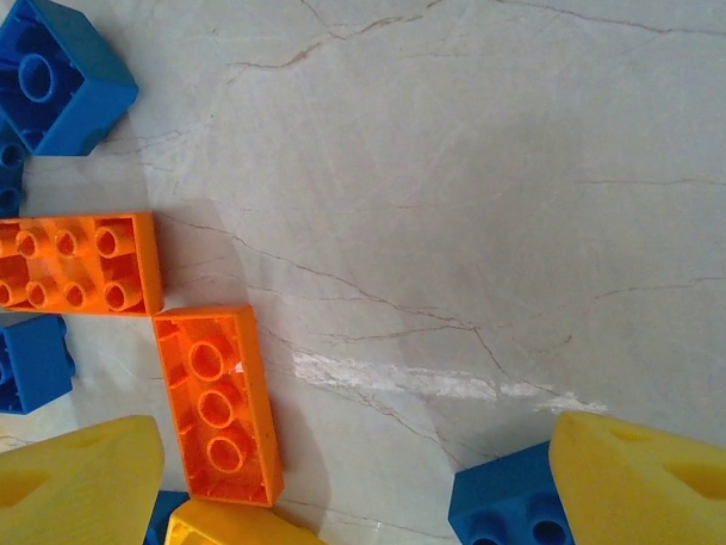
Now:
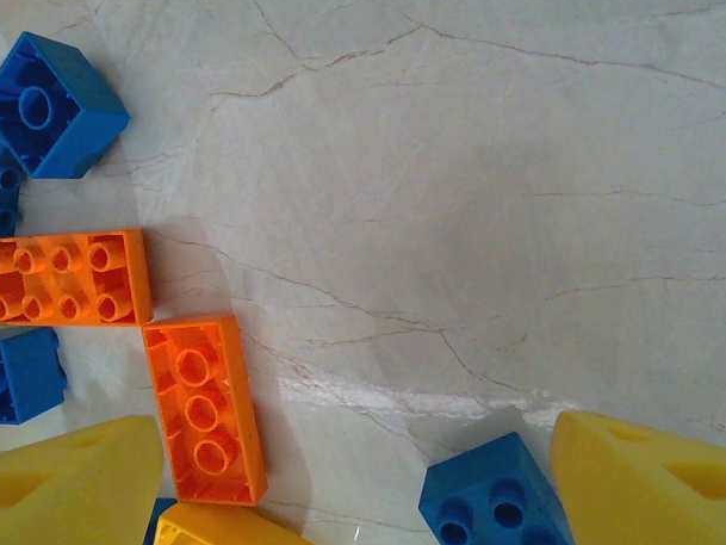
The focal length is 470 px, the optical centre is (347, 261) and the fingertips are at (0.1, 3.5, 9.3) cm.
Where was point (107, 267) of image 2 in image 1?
[115, 253]
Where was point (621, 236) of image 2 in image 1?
[687, 231]
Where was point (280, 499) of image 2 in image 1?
[297, 498]
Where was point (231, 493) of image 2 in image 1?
[246, 492]
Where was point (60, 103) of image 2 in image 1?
[63, 72]
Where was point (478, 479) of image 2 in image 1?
[515, 492]
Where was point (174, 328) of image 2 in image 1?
[187, 319]
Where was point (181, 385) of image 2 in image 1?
[194, 379]
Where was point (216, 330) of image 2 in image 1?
[231, 323]
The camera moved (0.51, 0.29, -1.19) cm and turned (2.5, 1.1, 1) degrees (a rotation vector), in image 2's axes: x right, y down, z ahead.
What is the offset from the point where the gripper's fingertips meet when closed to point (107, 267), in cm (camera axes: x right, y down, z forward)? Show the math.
In image 1: (115, 253)
Lens distortion: small
Corrected for the turn = (115, 253) rotated by (-2.5, -1.1, -1) degrees = (104, 278)
Disparity in y = 278 − 267 = 11 px
Pixels from centre = 278 − 261 = 17 px
Depth = (focal length × move down − pixels from centre × move ahead) / disparity = (470 × 0.29 − 17 × (-1.19)) / 11 = (136.3 − (-20.23)) / 11 = 156.53 / 11 = 14.2 cm
Right of the camera = (x − centre x) × depth / focal length = (107 − 347) × 14.2 / 470 = -7.3 cm
Down from the camera = (y − centre y) × depth / focal length = (267 − 261) × 14.2 / 470 = 0.2 cm
Offset = (right, down, depth) − fingertips = (-7.3, 0.2, 14.2) − (0.1, 3.5, 9.3) = (-7.4, -3.3, 4.9) cm
Would the fingertips close on that exact spot? no
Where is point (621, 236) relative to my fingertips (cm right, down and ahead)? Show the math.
In image 1: (687, 231)
Lens distortion: small
Corrected for the turn = (687, 231) rotated by (-2.5, -1.1, -1) degrees = (672, 246)
Disparity in x = 672 − 621 = 51 px
Pixels from centre = 672 − 347 = 325 px
Depth = (focal length × move right − pixels from centre × move ahead) / disparity = (470 × 0.51 − 325 × (-1.19)) / 51 = (239.7 − (-386.75)) / 51 = 626.45 / 51 = 12.3 cm
Right of the camera = (x − centre x) × depth / focal length = (621 − 347) × 12.3 / 470 = 7.2 cm
Down from the camera = (y − centre y) × depth / focal length = (236 − 261) × 12.3 / 470 = -0.7 cm
Offset = (right, down, depth) − fingertips = (7.2, -0.7, 12.3) − (0.1, 3.5, 9.3) = (7.1, -4.2, 3.0) cm
Would the fingertips close on that exact spot? no
